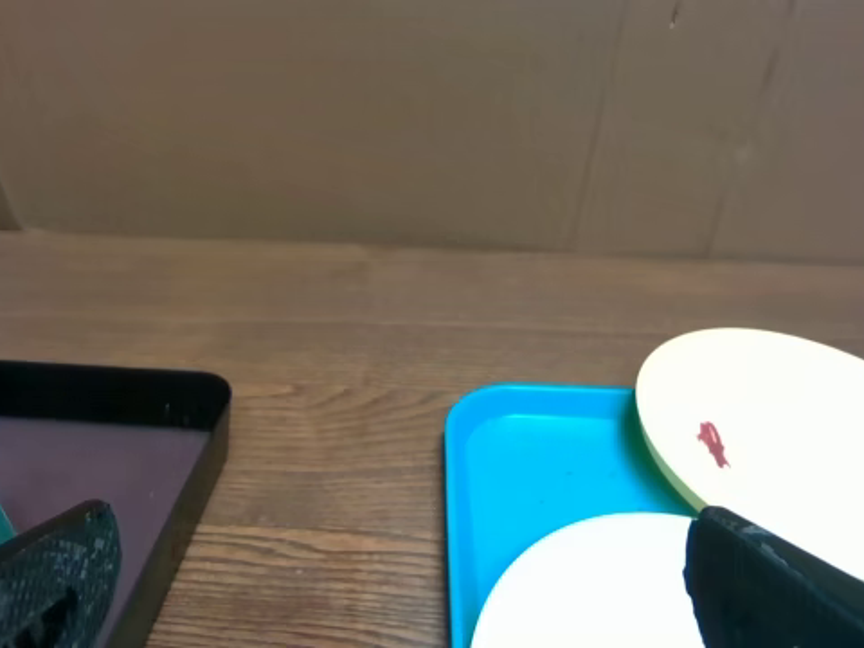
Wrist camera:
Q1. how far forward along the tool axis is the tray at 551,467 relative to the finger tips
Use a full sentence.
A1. Measured along the approach axis, the fingertips are short of the tray at 551,467 by 19.8 centimeters.

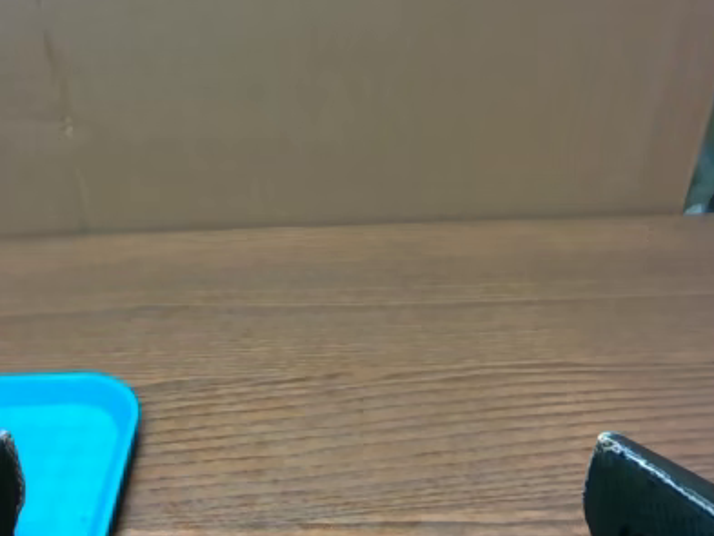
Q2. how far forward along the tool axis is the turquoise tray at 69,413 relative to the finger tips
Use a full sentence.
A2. Measured along the approach axis, the fingertips are short of the turquoise tray at 69,413 by 21.6 centimeters.

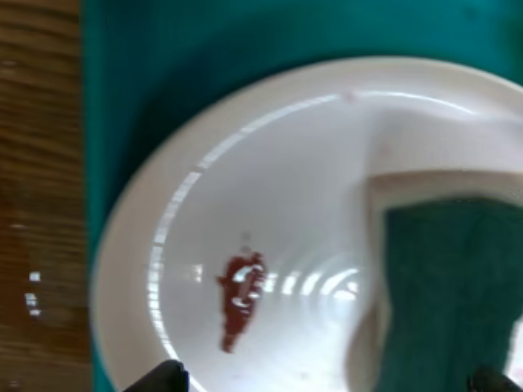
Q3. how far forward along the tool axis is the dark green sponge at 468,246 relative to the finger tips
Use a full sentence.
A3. Measured along the approach axis, the fingertips are short of the dark green sponge at 468,246 by 5.8 centimeters.

